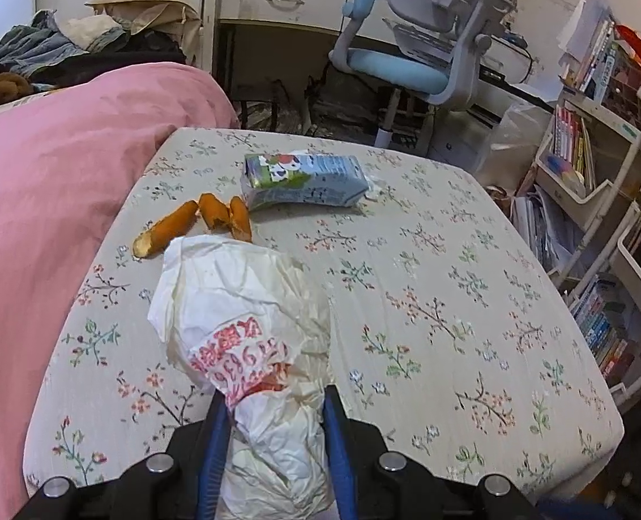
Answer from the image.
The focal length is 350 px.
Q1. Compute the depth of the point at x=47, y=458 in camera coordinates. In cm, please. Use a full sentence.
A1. The point at x=47, y=458 is at a depth of 12.2 centimetres.

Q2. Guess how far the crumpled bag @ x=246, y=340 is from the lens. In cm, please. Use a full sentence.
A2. The crumpled bag @ x=246, y=340 sits 10.3 centimetres from the camera.

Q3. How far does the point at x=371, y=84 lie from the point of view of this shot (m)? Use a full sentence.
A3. Along the camera's viewing axis, the point at x=371, y=84 is 1.603 metres out.

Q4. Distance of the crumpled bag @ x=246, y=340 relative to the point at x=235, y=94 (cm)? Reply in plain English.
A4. Straight-line distance, the point at x=235, y=94 to the crumpled bag @ x=246, y=340: 162.2 centimetres.

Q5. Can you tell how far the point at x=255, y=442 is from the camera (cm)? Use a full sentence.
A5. The point at x=255, y=442 lies at roughly 8.7 centimetres from the camera.

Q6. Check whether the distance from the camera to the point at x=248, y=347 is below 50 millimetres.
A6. Nope.

